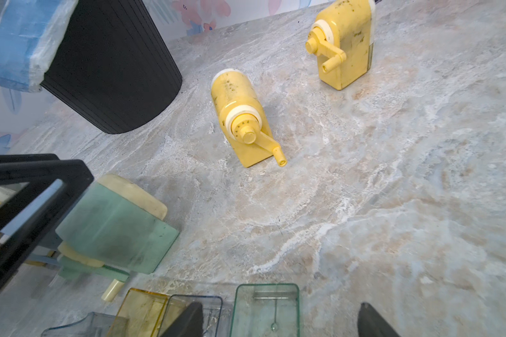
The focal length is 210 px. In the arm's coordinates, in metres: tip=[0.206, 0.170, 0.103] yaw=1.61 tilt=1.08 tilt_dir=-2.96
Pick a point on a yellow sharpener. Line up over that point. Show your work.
Yellow sharpener: pixel (244, 125)
Where the gripper would land: (314, 329)
Gap right in the image ≈ -0.045 m
Gap up in the image ≈ 0.151 m
Image right, in the arm's axes = (cos(yaw), sin(yaw)) = (cos(1.61), sin(1.61)) = (-0.039, 0.999)
Image up, in the arm's axes = (-sin(yaw), cos(yaw)) = (-0.999, -0.039)
Move = gap right * image right + gap up * image up = -0.045 * (-0.039, 0.999) + 0.151 * (-0.999, -0.039) = (-0.149, -0.051) m
New position = tip + move = (0.206, 0.170) + (-0.149, -0.051) = (0.057, 0.119) m
Distance to move = sqrt((-0.149)^2 + (-0.051)^2) = 0.157 m
Lined up already (within 0.02 m)? 0.157 >= 0.02, so no
